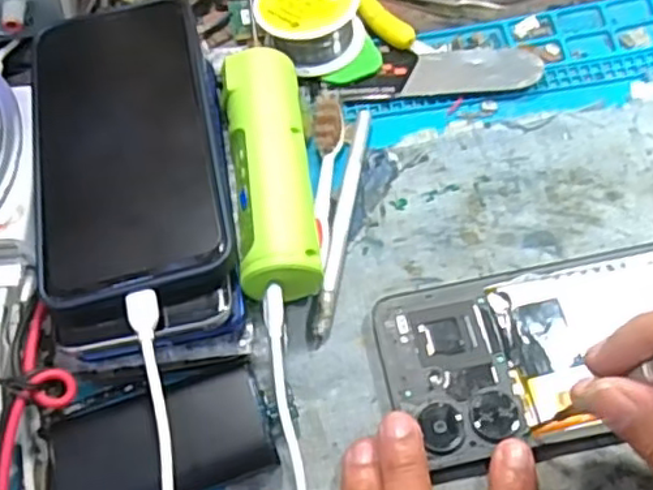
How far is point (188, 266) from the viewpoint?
12.09 inches

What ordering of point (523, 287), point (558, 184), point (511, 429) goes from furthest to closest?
point (558, 184) → point (523, 287) → point (511, 429)

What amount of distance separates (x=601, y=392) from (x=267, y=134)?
178mm

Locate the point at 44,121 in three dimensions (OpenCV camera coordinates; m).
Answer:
(-0.130, -0.057, 0.350)

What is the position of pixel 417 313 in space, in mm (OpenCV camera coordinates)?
(40, 30, 331)

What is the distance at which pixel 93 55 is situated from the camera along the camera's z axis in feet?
1.195

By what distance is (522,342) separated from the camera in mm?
321

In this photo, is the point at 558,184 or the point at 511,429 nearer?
the point at 511,429

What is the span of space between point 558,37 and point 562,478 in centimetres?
23.5

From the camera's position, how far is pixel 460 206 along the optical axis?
1.185 ft

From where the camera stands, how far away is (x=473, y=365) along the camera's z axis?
1.036 ft

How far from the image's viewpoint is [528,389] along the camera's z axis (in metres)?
0.310

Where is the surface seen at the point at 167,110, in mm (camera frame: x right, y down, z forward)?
(-71, -61, 339)

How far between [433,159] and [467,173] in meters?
0.019

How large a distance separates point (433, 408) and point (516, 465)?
3.9 centimetres

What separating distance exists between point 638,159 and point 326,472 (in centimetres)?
21.3

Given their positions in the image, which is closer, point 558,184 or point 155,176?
point 155,176

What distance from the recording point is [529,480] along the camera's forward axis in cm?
28.5

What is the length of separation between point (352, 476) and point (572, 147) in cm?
19.6

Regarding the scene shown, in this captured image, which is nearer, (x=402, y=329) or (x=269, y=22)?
(x=402, y=329)

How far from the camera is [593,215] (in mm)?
354

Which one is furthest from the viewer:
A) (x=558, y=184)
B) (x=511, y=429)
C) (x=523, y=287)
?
(x=558, y=184)

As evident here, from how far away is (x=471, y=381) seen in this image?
1.022 ft
